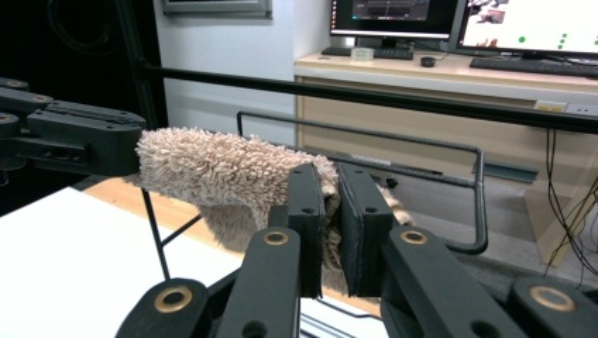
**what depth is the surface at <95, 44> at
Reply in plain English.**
Seen from the camera, the surface at <95, 44> lies at a depth of 138.2 centimeters.

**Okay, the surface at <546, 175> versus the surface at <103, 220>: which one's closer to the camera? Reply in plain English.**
Measured from the camera, the closer of the surface at <546, 175> and the surface at <103, 220> is the surface at <103, 220>.

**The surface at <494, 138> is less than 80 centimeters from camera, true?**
No.

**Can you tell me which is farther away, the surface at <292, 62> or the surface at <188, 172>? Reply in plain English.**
Between the surface at <292, 62> and the surface at <188, 172>, the object deeper in the scene is the surface at <292, 62>.

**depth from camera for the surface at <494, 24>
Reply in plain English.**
In camera coordinates, the surface at <494, 24> has a depth of 129.2 centimeters.

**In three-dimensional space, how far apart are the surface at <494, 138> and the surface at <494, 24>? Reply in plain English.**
distance from the surface at <494, 138> to the surface at <494, 24> is roughly 51.8 centimeters

